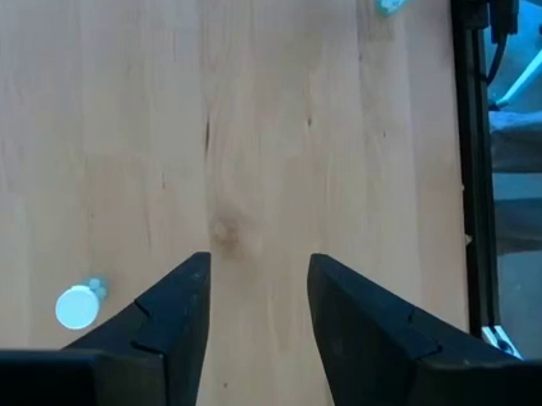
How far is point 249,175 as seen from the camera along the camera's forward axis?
1.137 feet

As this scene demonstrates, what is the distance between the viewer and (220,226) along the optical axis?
34.0 cm

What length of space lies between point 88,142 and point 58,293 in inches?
4.75

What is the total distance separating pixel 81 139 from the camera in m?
0.311

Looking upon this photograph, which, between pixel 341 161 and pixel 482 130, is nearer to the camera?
pixel 341 161

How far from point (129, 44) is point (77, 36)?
0.135ft

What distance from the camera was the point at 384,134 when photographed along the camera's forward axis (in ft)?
1.246

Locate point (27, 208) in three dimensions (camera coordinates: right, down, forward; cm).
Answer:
(-18.8, 0.5, 30.0)

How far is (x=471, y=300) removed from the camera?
0.402m

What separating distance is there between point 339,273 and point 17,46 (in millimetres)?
326

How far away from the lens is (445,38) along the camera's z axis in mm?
398

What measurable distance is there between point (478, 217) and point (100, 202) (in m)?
0.336

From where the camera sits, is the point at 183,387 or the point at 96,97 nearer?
the point at 183,387

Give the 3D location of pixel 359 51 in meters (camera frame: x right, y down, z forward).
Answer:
(0.077, -0.133, 0.374)

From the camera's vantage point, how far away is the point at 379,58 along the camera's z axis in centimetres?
37.9

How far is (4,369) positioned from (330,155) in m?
0.346

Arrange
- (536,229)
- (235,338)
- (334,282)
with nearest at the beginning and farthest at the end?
(334,282)
(235,338)
(536,229)

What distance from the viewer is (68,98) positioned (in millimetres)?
308

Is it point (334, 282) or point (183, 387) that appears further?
point (334, 282)

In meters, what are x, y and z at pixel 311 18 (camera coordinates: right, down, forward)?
(0.034, -0.160, 0.362)

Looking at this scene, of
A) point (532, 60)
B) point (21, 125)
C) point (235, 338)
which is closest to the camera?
point (21, 125)

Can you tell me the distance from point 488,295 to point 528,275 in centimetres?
118.1

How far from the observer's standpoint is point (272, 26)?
353 mm
